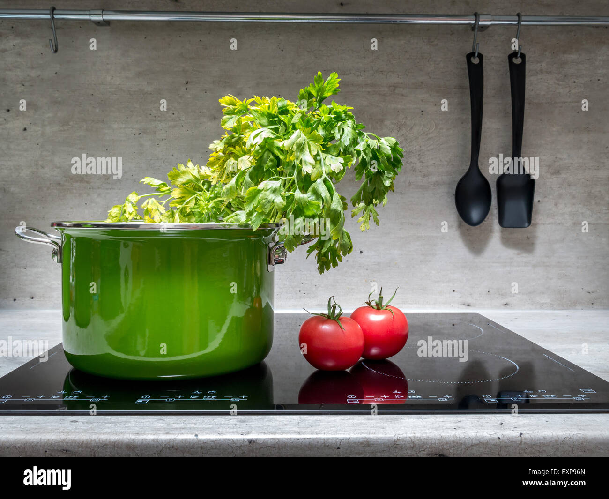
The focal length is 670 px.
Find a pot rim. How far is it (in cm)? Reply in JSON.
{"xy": [156, 225], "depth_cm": 71.5}
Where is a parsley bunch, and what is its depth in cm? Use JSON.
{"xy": [279, 172], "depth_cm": 80.6}
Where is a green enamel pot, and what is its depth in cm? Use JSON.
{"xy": [163, 296], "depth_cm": 74.4}
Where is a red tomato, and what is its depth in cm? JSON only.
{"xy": [331, 342], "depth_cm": 79.3}
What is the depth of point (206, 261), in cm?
75.5
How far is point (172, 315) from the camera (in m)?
0.746
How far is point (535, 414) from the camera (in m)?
0.691
